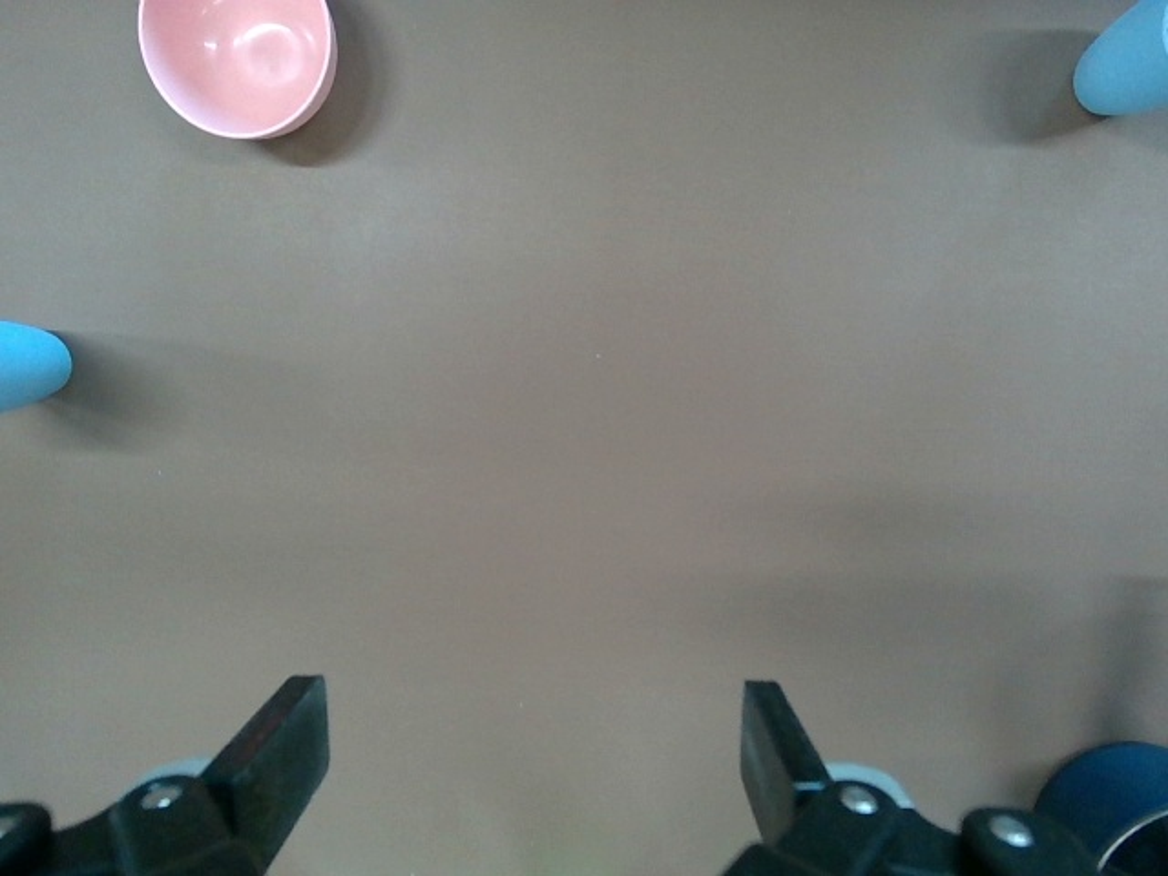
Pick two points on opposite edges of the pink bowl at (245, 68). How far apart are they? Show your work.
Real span ≈ 13.4 cm
Edges: (148, 69), (334, 69)
Apparent span = 334 − 148 = 186 px
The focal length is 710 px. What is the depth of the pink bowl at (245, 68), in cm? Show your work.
Depth = focal length × real span / apparent span = 710 × 13.4 / 186 = 51.2 cm
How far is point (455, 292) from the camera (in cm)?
56.4
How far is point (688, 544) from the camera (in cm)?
59.3
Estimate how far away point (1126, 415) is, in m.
0.559
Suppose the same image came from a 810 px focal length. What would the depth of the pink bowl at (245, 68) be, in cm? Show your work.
Depth = focal length × real span / apparent span = 810 × 13.4 / 186 = 58.4 cm
